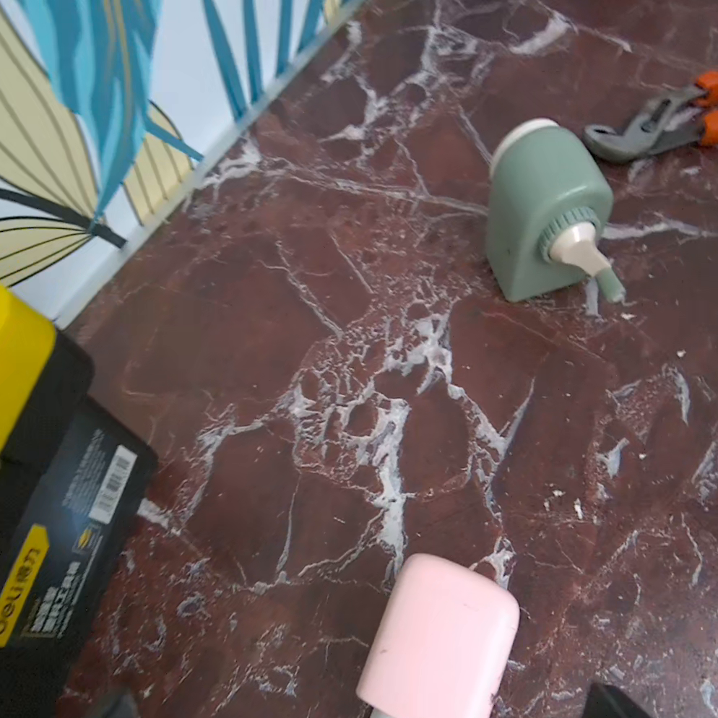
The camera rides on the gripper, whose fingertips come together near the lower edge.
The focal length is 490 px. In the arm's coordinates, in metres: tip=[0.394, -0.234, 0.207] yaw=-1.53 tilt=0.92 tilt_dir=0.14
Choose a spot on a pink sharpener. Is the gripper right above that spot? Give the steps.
Pink sharpener: pixel (440, 662)
Where the gripper would land: (397, 689)
Offset right in the picture ≈ 0.018 m
Offset up in the picture ≈ 0.009 m
Picture right, in the arm's axes = (cos(yaw), sin(yaw)) = (cos(-1.53), sin(-1.53)) = (0.041, -0.999)
Picture up, in the arm's axes = (-sin(yaw), cos(yaw)) = (0.999, 0.041)
Move = offset right · picture right + offset up · picture up = 0.018 · (0.041, -0.999) + 0.009 · (0.999, 0.041) = (0.010, -0.018) m
Goal = tip + move = (0.394, -0.234) + (0.010, -0.018) = (0.404, -0.252) m
Length of the move = √(0.010² + (-0.018)²) = 0.021 m
Lined up (within 0.02 m)? 0.021 ≥ 0.02, so no
